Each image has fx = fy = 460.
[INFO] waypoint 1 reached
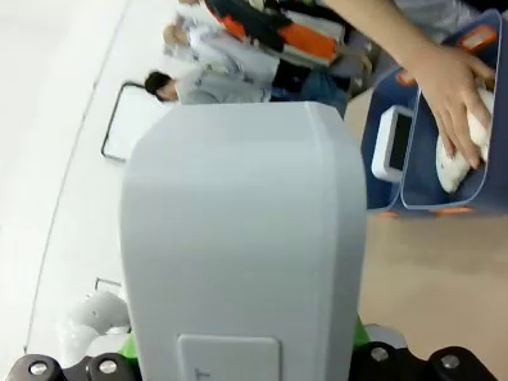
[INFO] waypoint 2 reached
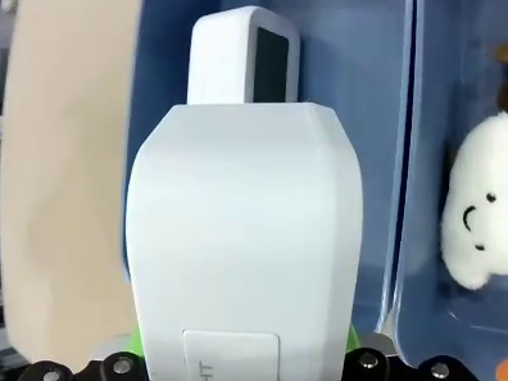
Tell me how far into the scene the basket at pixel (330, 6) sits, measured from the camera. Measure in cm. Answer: 32.0
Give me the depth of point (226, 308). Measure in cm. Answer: 8.9
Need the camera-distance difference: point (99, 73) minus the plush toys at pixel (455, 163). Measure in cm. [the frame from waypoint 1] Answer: 448.2
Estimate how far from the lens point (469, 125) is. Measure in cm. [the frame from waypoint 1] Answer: 57.5
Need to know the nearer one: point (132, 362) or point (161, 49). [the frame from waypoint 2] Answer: point (132, 362)
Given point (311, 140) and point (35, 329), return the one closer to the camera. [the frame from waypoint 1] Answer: point (311, 140)
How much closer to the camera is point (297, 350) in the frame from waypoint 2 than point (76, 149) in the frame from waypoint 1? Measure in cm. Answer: 485.4
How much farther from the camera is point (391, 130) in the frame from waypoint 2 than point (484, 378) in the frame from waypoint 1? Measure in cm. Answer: 21.3
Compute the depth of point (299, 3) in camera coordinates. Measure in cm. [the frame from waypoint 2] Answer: 33.3
